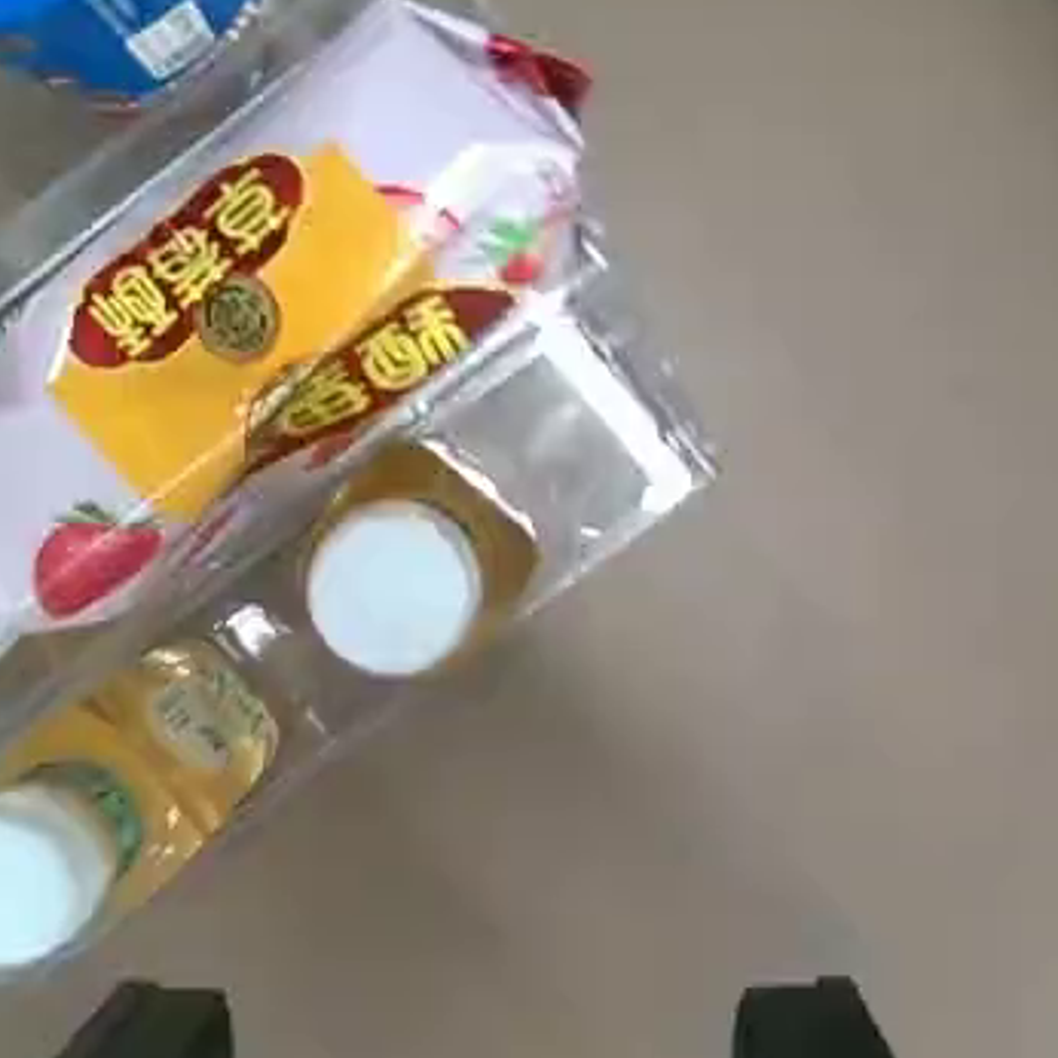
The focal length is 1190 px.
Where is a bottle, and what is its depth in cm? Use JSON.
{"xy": [111, 796], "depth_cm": 31.7}
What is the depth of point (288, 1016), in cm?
45.9
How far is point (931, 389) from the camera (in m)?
0.43
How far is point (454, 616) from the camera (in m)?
0.28
